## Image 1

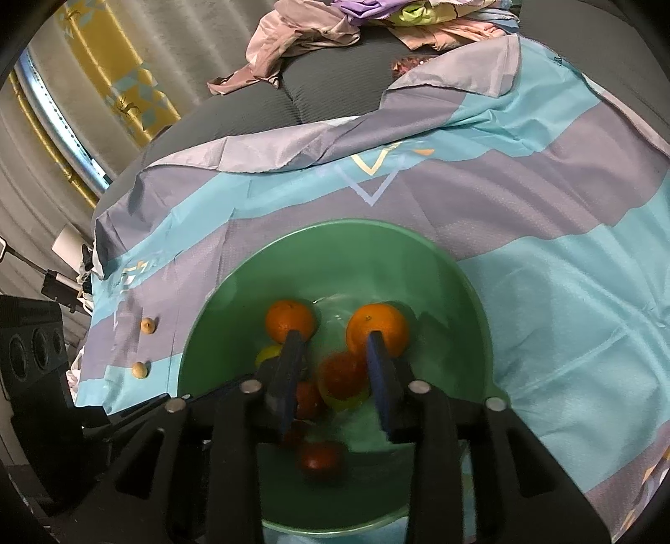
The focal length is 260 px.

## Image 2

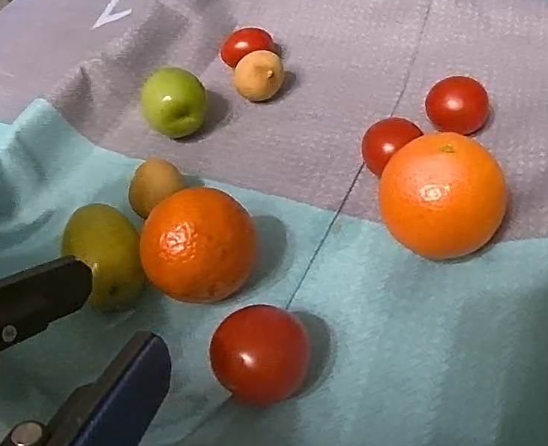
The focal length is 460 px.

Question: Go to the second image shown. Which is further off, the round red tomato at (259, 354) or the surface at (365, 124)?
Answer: surface at (365, 124)

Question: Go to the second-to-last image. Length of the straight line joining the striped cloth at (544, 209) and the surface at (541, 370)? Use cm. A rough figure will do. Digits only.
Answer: 18

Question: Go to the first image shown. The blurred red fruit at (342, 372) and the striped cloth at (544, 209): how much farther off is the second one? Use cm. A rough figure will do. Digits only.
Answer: 5

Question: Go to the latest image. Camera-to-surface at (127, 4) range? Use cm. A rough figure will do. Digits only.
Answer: 35

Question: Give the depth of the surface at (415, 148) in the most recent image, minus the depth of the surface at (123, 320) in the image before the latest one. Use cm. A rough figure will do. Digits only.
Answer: -20

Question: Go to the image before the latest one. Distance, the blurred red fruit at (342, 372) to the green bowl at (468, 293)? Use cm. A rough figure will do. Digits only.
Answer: 9

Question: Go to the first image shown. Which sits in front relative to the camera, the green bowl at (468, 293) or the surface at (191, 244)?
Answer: green bowl at (468, 293)

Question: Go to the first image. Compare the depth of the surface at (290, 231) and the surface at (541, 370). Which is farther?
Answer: surface at (290, 231)

